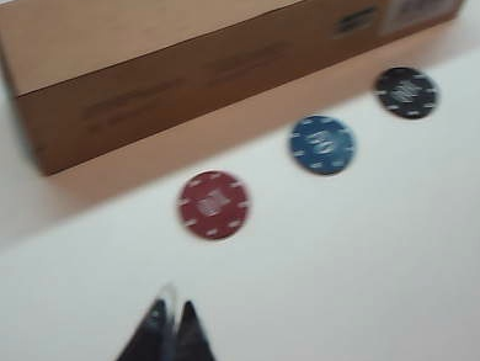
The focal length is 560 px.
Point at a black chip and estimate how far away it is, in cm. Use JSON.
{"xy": [406, 91], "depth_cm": 34.9}
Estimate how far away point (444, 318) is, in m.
0.27
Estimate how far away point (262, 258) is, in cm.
28.3
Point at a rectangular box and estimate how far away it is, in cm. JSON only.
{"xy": [228, 12], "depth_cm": 29.1}
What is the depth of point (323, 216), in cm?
29.8
